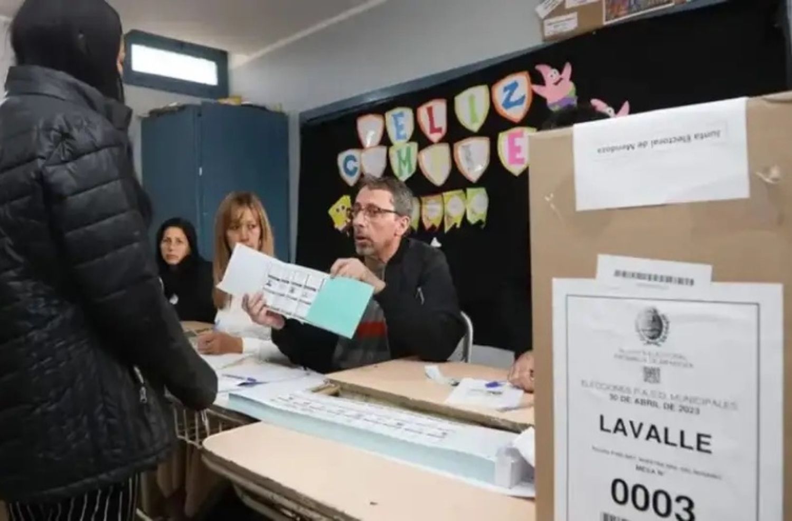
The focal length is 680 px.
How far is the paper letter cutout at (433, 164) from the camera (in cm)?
313.5
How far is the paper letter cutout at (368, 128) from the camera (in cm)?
344.9
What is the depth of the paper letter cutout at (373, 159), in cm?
343.3
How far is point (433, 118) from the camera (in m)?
3.13
